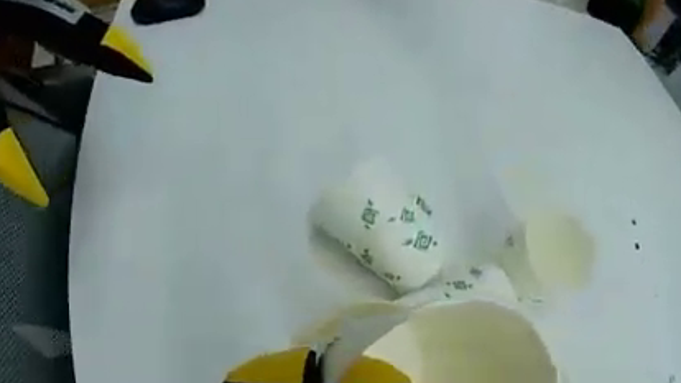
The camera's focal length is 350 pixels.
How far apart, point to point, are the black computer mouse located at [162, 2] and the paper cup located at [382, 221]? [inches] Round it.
14 in
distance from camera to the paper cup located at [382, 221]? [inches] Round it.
8 in
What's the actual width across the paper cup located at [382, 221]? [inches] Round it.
2 in
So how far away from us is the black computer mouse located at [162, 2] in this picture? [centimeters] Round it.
35 cm
